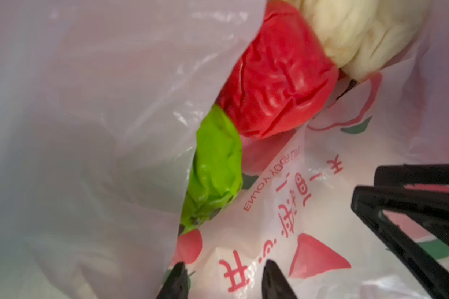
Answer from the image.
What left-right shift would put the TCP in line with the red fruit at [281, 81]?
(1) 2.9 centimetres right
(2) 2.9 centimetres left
1
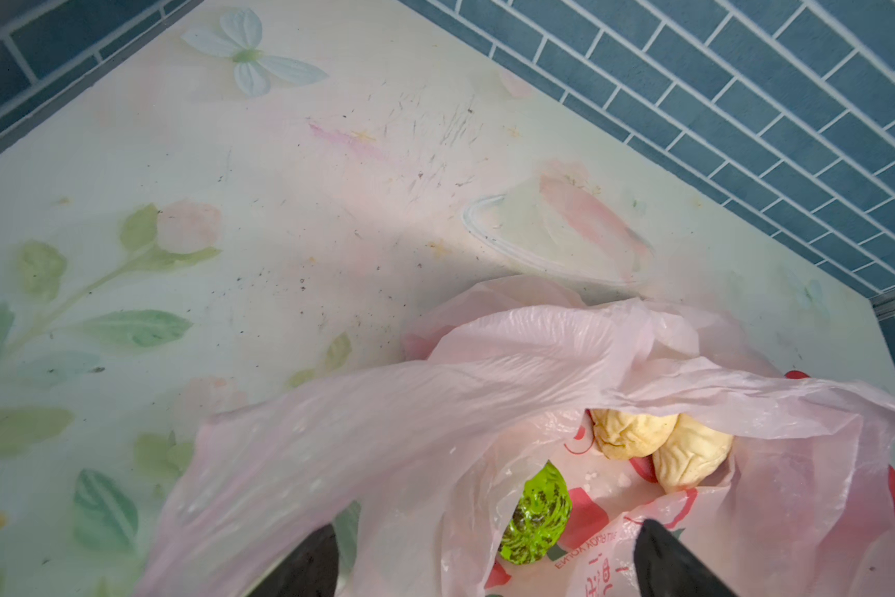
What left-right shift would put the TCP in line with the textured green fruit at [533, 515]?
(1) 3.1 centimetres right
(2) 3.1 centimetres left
1
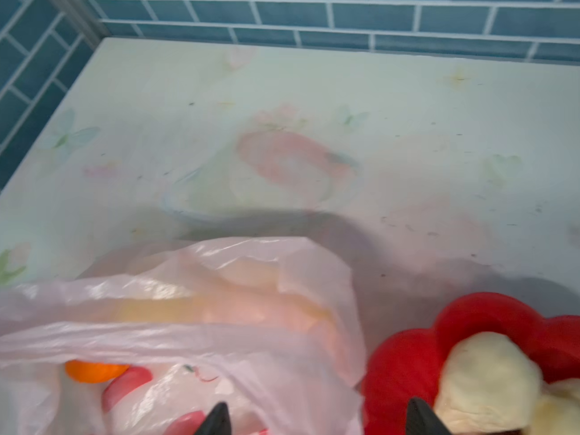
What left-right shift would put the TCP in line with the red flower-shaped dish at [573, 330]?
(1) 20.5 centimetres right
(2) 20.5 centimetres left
1
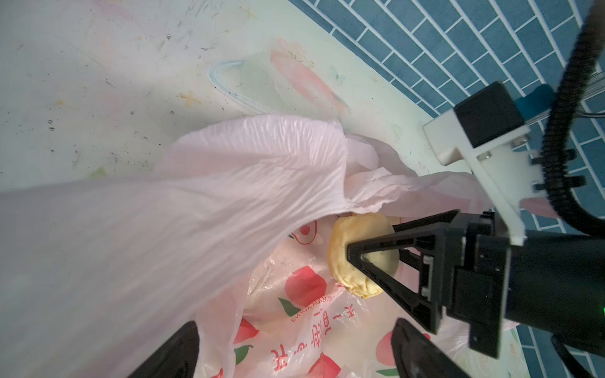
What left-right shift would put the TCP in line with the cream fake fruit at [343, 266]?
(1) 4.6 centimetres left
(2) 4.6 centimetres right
2
